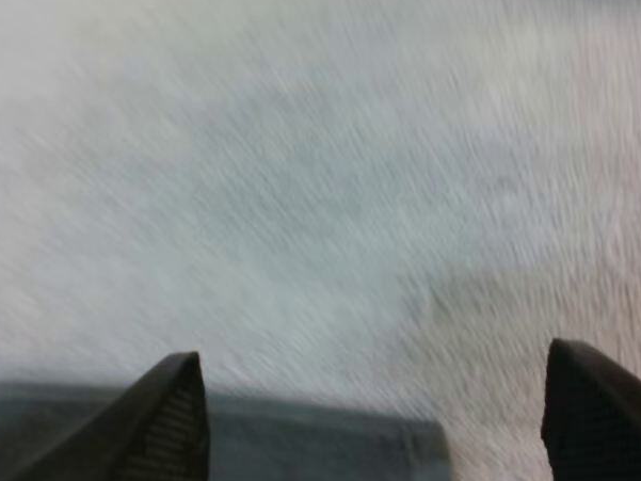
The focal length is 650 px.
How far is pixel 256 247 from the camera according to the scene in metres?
0.263

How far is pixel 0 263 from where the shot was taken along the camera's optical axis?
315 mm

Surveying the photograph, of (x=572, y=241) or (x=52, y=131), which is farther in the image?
(x=52, y=131)

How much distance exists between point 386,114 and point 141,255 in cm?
12.0

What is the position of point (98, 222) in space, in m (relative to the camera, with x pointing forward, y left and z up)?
(0.295, 0.099, 0.008)

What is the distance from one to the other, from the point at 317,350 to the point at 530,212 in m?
0.092

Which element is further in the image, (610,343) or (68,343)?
(68,343)

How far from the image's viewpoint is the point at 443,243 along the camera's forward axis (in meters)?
0.235

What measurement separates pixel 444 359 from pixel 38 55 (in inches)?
9.97

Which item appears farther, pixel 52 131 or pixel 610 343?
pixel 52 131

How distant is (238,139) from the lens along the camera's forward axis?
0.279m

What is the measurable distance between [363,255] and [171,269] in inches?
3.32

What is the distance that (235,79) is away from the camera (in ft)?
0.941

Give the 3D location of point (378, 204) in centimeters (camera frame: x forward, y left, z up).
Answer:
(24.8, -2.2, 1.4)

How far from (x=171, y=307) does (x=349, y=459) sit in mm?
97

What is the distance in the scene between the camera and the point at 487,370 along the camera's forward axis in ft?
0.718

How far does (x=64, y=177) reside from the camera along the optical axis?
30.9cm

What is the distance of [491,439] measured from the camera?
0.213m

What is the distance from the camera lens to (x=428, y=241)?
0.237 m

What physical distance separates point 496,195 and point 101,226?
0.564ft

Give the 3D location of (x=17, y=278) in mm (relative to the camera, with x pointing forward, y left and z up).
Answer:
(305, 140, -18)
